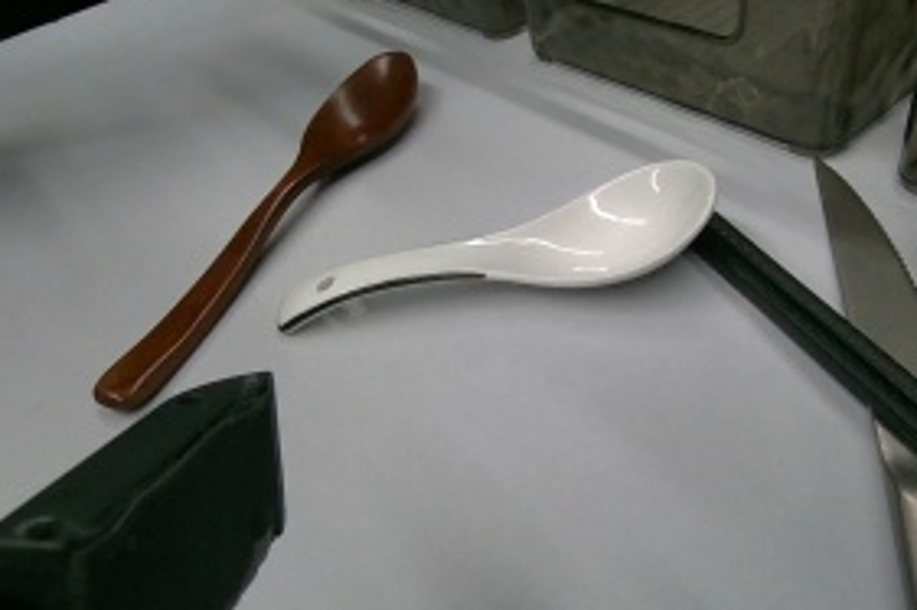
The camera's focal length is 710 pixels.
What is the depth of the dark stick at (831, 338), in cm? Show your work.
True size ≈ 1.2 cm
Endpoints: (813, 359), (848, 320)
Apparent size = sqrt((848 - 813)^2 + (359 - 320)^2) = 52 px
Depth = focal length * true size / apparent size = 710 * 1.2 / 52 = 16.4 cm
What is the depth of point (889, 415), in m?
0.155
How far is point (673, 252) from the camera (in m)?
0.184
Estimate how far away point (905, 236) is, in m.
0.198
